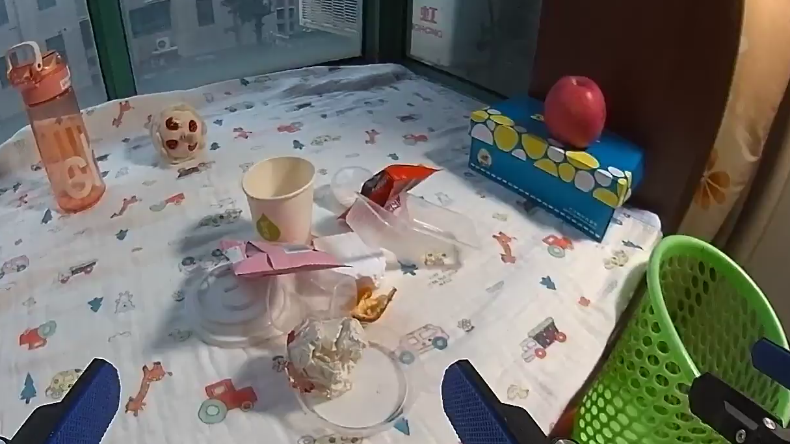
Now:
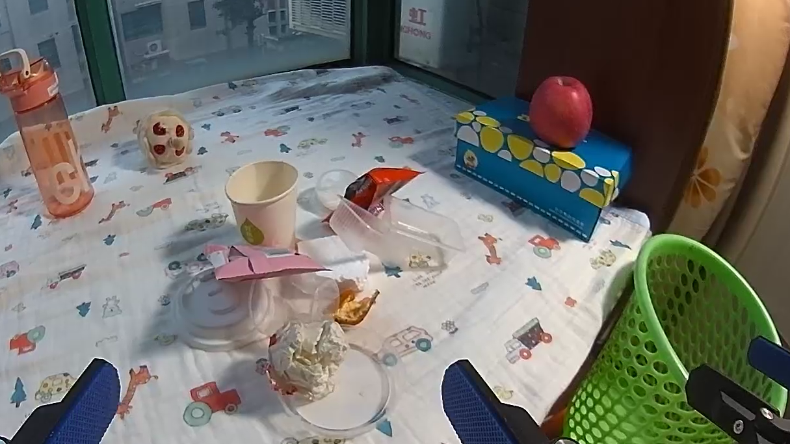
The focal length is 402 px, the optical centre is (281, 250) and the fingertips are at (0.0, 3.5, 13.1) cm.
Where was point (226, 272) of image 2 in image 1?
[245, 268]
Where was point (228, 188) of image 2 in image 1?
[244, 183]
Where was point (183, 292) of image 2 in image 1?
[197, 287]
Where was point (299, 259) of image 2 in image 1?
[317, 255]
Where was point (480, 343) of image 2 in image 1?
[496, 342]
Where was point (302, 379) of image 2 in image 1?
[321, 377]
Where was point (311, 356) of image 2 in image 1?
[331, 353]
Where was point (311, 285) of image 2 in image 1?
[329, 282]
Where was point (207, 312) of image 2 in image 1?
[222, 308]
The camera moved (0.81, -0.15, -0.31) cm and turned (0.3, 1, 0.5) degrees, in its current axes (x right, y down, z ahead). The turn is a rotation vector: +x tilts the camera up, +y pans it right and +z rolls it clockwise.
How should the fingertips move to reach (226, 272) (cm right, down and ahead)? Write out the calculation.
Same point in image 1: (245, 268)
Lens distortion: small
Corrected for the turn = (245, 268) rotated by (-0.3, -1, -0.5) degrees = (238, 270)
Shift in x = 238 − 226 = 12 px
Pixels from centre = 238 − 281 = -43 px
Depth = (focal length × move right − pixels from centre × move ahead) ÷ shift = (402 × 0.81 − (-43) × (-0.31)) ÷ 12 = (325.62 − 13.33) ÷ 12 = 312.29 ÷ 12 = 26.0 cm
Right of the camera = (x − centre x) × depth ÷ focal length = (226 − 281) × 26.0 ÷ 402 = -3.6 cm
Down from the camera = (y − centre y) × depth ÷ focal length = (272 − 250) × 26.0 ÷ 402 = 1.4 cm
Offset = (right, down, depth) − fingertips = (-3.6, 1.4, 26.0) − (0.0, 3.5, 13.1) = (-3.6, -2.1, 12.9) cm
Between the fingers? no
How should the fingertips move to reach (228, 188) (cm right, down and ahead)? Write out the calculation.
Same point in image 1: (244, 183)
Lens distortion: small
Corrected for the turn = (244, 183) rotated by (-0.3, -1, -0.5) degrees = (236, 185)
Shift in x = 236 − 228 = 8 px, too small to triangulate
Depth ≈ 35.9 cm
Right of the camera ≈ -4.8 cm
Down from the camera ≈ -5.7 cm
Offset = (right, down, depth) − fingertips = (-4.8, -5.7, 35.9) − (0.0, 3.5, 13.1) = (-4.8, -9.2, 22.8) cm
Between the fingers? no
